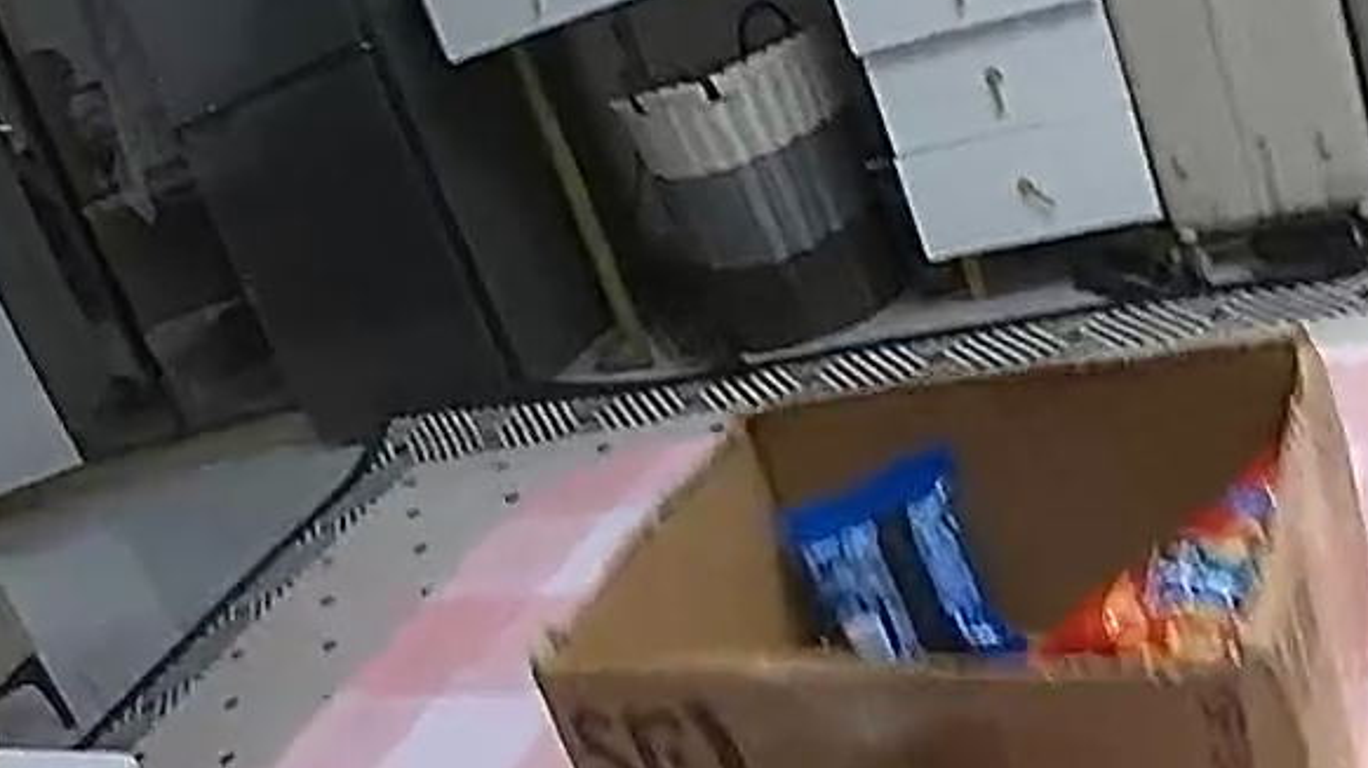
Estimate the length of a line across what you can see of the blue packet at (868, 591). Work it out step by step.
Real span ≈ 7.2 cm
Edges: (809, 615), (969, 553)
Span in pixels = √((969 − 809)² + (615 − 553)²) = 172 px
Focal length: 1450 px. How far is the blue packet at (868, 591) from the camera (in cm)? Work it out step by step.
Depth = focal length × real span ÷ span in pixels = 1450 × 7.2 ÷ 172 = 60.7 cm
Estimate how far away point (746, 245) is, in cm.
269.9
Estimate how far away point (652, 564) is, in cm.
53.6
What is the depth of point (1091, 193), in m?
2.478
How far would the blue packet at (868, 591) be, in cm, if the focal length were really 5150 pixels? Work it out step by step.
Depth = focal length × real span ÷ span in pixels = 5150 × 7.2 ÷ 172 = 215.6 cm
